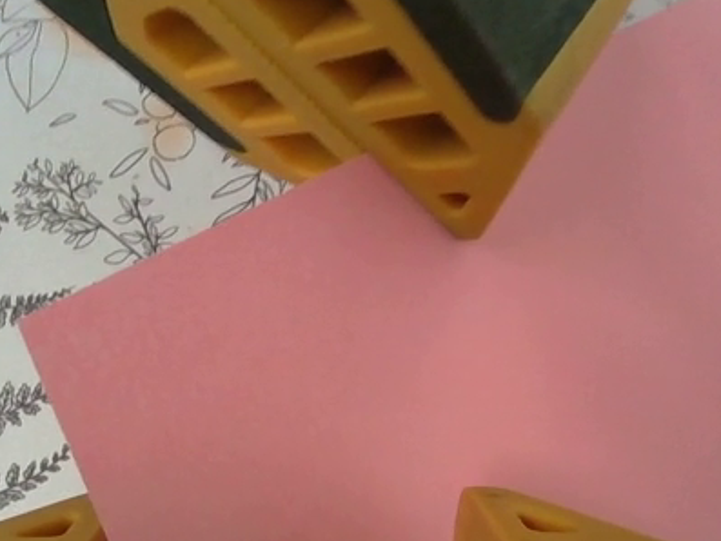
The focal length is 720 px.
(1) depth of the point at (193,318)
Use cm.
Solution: 8.9 cm
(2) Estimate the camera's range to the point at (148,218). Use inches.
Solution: 5.7 in
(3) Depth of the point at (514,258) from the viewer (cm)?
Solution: 11.2 cm
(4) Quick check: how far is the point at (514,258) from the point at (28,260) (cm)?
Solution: 9.4 cm
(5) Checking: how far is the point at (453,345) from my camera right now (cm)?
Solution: 10.3 cm
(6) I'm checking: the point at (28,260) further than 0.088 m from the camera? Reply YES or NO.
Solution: YES
